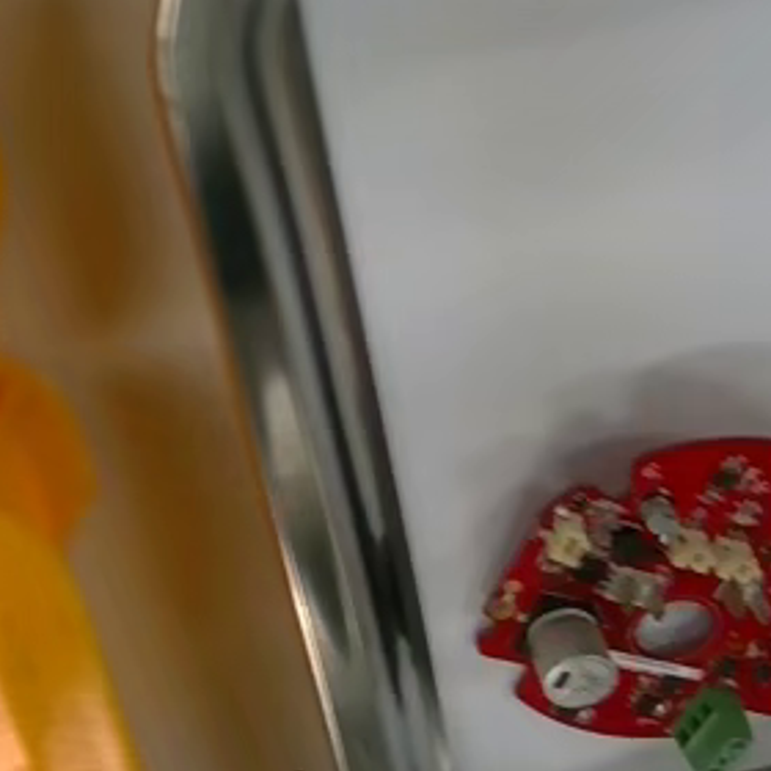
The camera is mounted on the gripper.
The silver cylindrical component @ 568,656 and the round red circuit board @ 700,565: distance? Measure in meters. 0.035 meters
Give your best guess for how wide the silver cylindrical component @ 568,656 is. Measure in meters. 0.016 meters
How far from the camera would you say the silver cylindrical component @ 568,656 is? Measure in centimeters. 22.9 centimeters
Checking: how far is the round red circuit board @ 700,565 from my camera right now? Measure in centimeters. 23.2 centimeters
